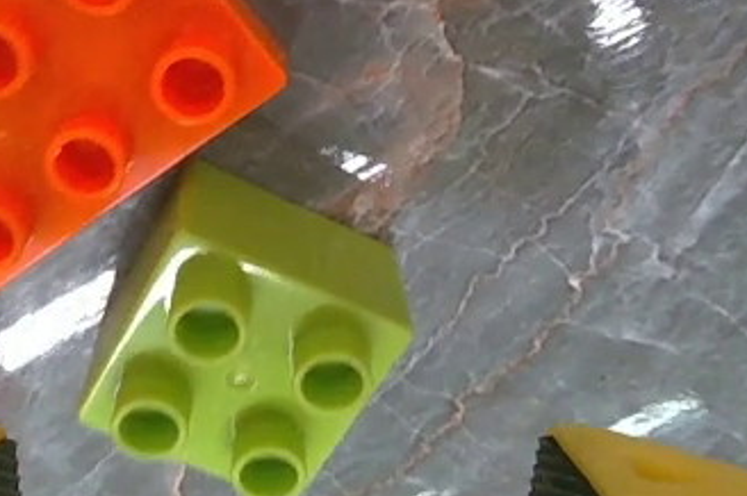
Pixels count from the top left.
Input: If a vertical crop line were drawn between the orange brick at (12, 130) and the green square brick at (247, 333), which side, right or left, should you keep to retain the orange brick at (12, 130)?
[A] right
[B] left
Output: B
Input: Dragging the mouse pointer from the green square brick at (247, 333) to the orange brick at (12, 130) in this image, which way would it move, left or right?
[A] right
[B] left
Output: B
